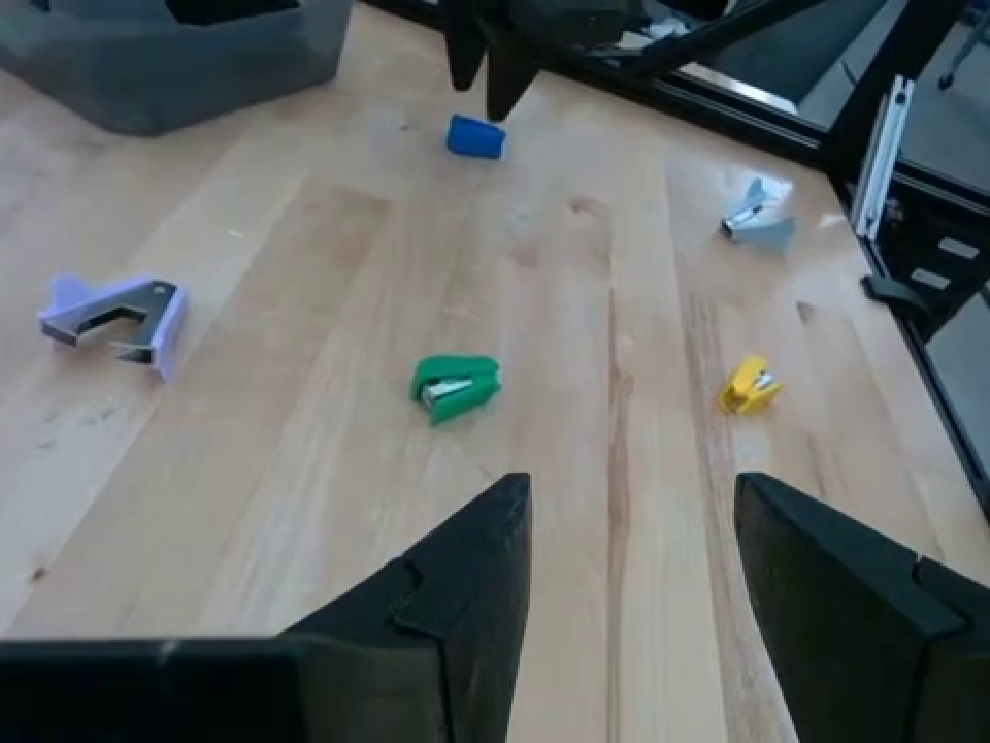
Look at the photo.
Viewed in portrait after a clockwise quarter-turn, does the purple staple remover at (145, 300) lie toward the top or bottom?
top
Which side of the frame should the arm head for if it wants to touch the purple staple remover at (145, 300): left or right?
left
